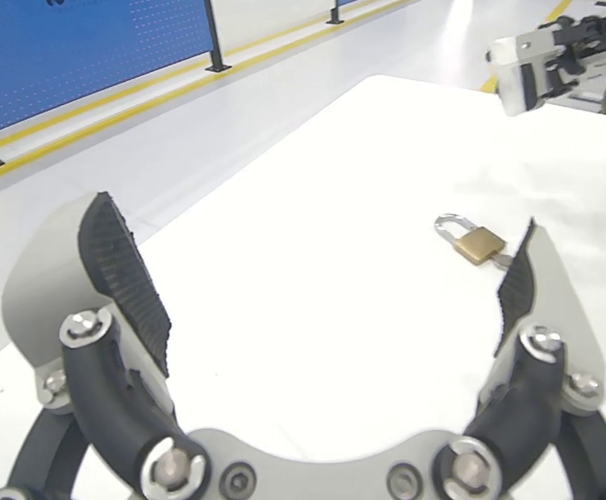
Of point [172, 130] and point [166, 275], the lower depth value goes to point [166, 275].
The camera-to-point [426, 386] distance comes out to 30.0 cm.
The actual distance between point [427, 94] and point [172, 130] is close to 161.9 cm.
